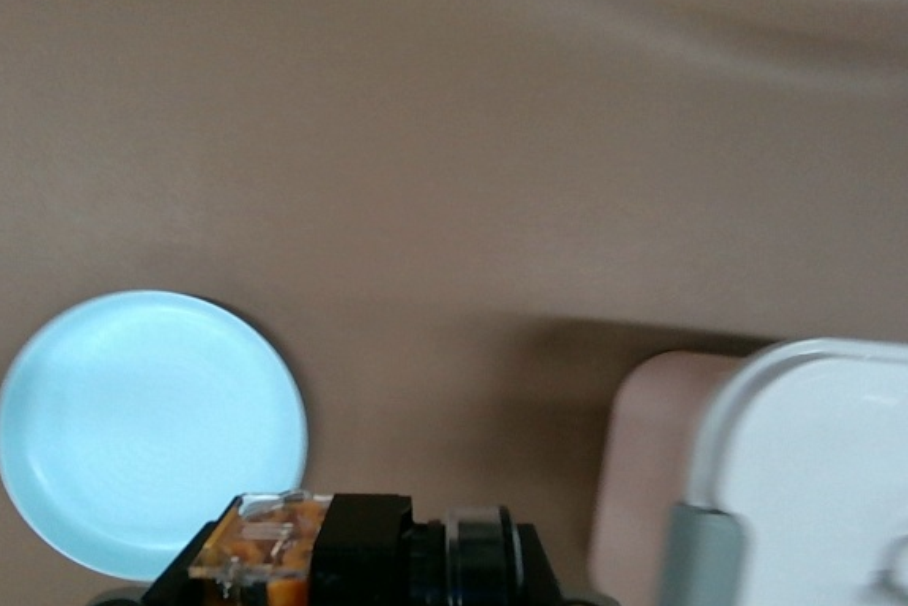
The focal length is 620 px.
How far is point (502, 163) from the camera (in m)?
0.415
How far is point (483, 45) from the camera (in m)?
0.404
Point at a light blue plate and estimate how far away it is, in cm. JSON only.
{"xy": [151, 409], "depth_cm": 39.1}
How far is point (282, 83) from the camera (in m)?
0.389
